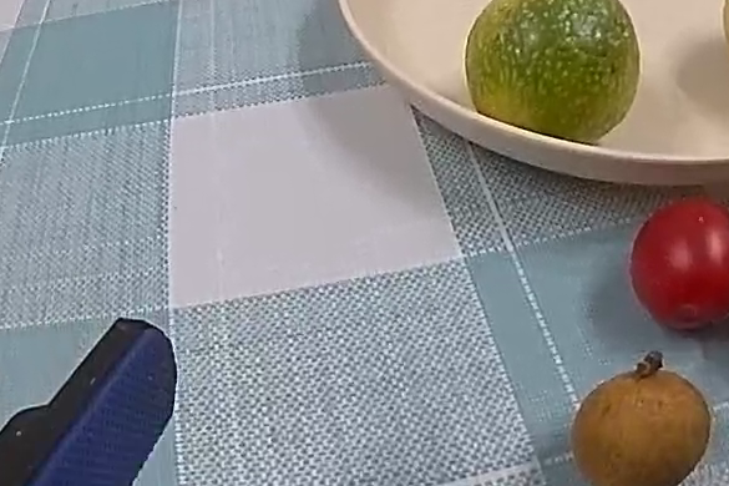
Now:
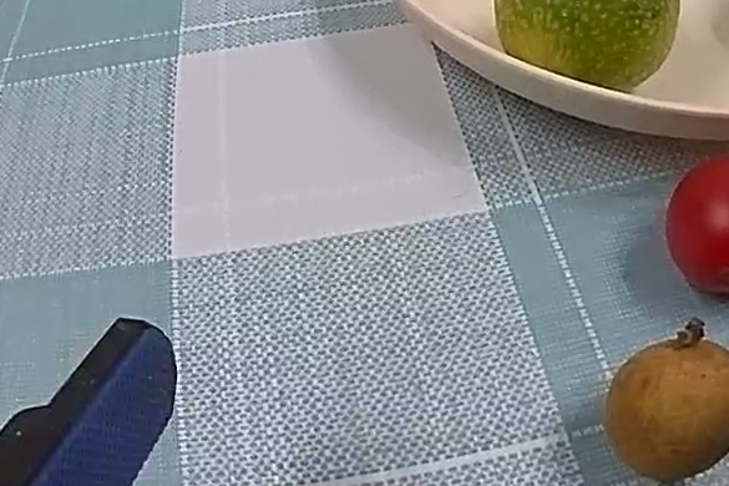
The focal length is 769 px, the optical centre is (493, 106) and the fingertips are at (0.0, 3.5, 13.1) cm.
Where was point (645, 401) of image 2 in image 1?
[606, 428]
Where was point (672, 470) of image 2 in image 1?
out of view
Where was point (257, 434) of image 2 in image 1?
[250, 467]
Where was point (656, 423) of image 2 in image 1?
[616, 447]
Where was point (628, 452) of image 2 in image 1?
[594, 477]
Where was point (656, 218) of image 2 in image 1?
[621, 261]
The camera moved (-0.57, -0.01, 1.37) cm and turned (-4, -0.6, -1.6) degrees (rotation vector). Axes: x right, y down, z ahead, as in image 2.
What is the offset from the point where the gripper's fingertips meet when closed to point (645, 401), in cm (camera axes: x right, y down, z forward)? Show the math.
Same point in image 1: (606, 428)
Lens distortion: too large to triangulate
Estimated depth ≈ 13.2 cm
Right of the camera ≈ 2.8 cm
Down from the camera ≈ 5.4 cm
Offset = (right, down, depth) - fingertips = (2.8, 5.4, 13.2) - (0.0, 3.5, 13.1) = (2.8, 1.9, 0.1) cm
If I closed now, would that point be between the fingertips? no
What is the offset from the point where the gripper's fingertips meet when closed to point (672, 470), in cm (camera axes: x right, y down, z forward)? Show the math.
Same point in image 1: out of view, so can't triangulate
Estimated depth ≈ 13.1 cm
Right of the camera ≈ 3.4 cm
Down from the camera ≈ 6.9 cm
Offset = (right, down, depth) - fingertips = (3.4, 6.9, 13.1) - (0.0, 3.5, 13.1) = (3.4, 3.4, 0.0) cm
If I closed now, would that point be between the fingertips? no
